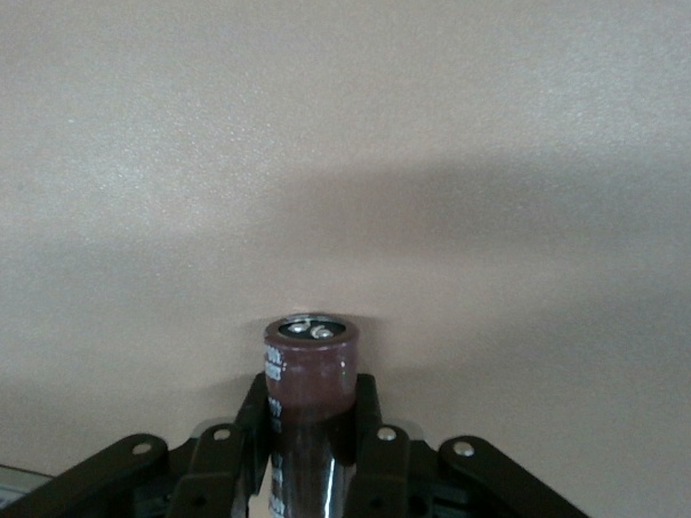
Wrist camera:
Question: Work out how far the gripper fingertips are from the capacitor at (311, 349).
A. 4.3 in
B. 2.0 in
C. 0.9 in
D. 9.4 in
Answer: B. 2.0 in

